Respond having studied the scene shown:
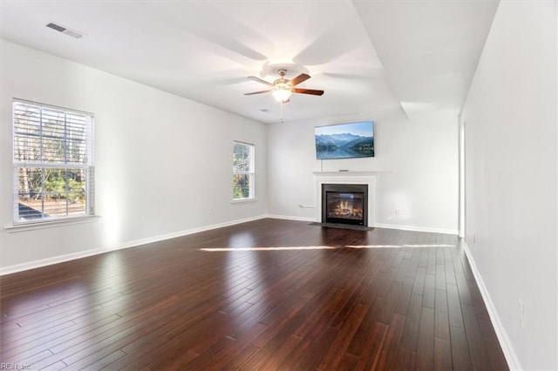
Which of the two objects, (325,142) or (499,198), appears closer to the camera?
(499,198)

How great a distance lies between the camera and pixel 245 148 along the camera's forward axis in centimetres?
751

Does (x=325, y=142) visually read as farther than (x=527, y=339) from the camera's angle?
Yes

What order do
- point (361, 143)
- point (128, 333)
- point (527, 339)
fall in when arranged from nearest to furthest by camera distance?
point (527, 339) → point (128, 333) → point (361, 143)

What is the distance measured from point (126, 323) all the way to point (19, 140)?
291 centimetres

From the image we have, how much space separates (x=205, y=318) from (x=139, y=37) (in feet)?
10.1

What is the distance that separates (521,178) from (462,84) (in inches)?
112

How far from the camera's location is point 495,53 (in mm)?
2221

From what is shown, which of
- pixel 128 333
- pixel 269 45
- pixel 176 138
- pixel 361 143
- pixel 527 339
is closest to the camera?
pixel 527 339

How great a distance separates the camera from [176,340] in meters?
1.96

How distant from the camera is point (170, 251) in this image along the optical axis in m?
4.37

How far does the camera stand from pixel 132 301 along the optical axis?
2.58 metres

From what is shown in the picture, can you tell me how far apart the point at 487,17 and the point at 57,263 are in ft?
17.9

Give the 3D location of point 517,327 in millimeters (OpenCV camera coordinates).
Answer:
(1399, 836, 1611)

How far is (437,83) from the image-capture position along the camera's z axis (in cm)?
376

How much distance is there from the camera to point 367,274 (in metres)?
3.28

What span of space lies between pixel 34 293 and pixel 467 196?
551 cm

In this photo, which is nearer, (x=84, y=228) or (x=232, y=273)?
(x=232, y=273)

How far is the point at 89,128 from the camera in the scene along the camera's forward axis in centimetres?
415

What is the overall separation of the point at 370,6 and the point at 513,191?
1.61 m

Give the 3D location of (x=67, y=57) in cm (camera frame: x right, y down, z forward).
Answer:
(-286, -174, 372)

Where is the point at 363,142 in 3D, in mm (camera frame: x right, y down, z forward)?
(2030, -1041, 6625)

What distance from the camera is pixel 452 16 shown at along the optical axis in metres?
2.20
